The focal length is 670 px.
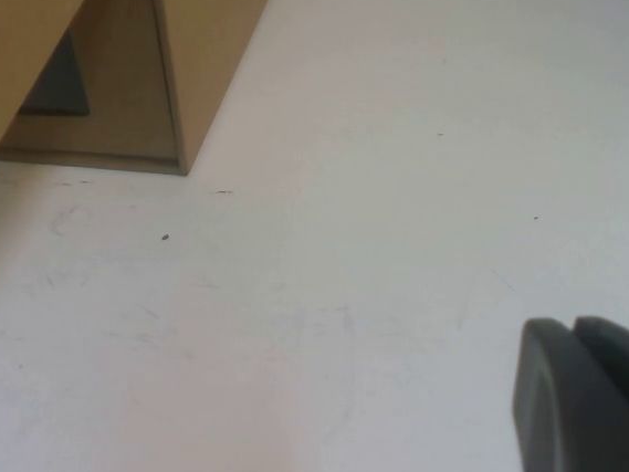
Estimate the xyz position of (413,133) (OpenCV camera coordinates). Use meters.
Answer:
(0.062, -0.064, 0.418)

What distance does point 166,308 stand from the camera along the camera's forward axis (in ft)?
1.007

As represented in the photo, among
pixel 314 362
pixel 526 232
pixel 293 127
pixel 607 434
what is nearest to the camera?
pixel 607 434

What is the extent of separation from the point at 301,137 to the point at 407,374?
186 millimetres

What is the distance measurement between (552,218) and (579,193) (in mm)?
29

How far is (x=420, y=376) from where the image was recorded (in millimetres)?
279

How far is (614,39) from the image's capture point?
1.686ft

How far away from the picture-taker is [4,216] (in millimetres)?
357

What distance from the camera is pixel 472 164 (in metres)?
0.393

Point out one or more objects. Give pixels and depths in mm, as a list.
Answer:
- box [206, 32]: 393 mm

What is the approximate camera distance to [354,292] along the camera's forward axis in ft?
1.032

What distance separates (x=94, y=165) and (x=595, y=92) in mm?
328

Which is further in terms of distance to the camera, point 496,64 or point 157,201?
point 496,64

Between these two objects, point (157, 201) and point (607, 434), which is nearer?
point (607, 434)

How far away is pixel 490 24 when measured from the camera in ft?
1.750

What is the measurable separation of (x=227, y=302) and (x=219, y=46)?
7.50 inches

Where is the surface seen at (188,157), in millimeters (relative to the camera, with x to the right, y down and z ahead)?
(-71, -45, 379)

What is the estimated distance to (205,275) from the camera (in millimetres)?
323
